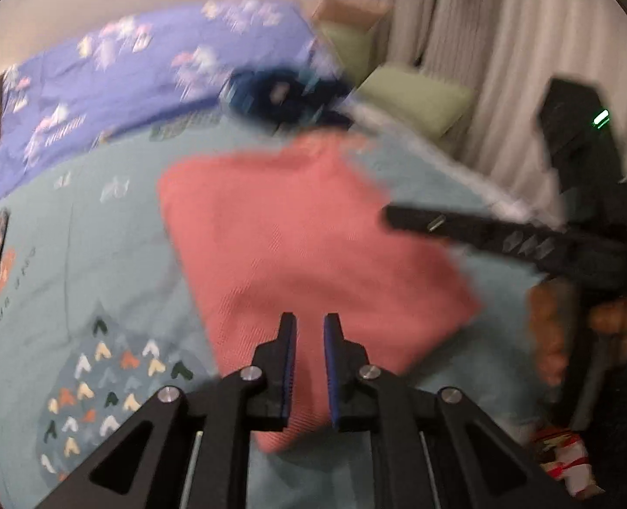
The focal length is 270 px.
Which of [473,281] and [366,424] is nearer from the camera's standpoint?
[366,424]

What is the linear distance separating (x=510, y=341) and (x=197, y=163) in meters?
0.36

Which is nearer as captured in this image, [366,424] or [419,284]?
[366,424]

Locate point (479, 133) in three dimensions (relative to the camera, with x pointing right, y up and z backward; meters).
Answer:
(0.790, 0.577, -0.998)

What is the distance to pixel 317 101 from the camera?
0.42m

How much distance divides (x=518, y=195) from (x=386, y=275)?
1.22 metres

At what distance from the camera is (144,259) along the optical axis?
204 mm

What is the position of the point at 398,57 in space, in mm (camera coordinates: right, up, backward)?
(490, 1118, -1162)

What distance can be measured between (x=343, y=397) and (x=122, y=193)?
0.34 m

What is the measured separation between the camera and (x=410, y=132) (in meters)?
0.94

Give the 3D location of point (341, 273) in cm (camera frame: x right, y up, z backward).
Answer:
(2.0, -1.3, -18.6)

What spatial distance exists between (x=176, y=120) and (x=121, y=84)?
19.78 inches

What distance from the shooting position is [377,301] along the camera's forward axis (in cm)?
17.6

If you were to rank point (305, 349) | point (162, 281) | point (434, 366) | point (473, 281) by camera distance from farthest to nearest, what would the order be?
point (473, 281)
point (162, 281)
point (434, 366)
point (305, 349)

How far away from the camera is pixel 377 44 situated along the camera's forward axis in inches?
46.59

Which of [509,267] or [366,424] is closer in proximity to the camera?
[366,424]

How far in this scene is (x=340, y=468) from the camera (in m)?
0.12

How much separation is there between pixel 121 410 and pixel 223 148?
14.20 inches

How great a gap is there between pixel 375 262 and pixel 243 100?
14.40 inches

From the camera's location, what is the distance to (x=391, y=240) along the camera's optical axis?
0.681ft

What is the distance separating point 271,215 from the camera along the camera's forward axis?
21.5cm

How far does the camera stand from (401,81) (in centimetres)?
102.5

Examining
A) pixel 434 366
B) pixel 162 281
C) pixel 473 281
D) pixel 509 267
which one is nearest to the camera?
pixel 434 366
